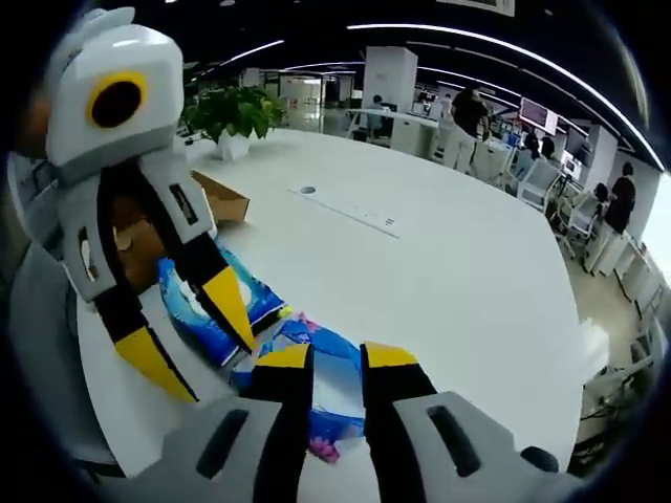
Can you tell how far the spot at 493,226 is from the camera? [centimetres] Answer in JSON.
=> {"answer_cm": 44.7}
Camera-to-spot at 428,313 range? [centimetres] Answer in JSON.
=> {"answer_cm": 26.3}
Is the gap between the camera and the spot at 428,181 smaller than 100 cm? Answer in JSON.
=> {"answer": true}
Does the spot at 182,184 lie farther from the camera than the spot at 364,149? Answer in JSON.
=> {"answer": false}
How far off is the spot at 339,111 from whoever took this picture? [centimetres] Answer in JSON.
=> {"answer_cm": 500.0}
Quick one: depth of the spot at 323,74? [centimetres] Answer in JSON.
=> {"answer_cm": 506.9}
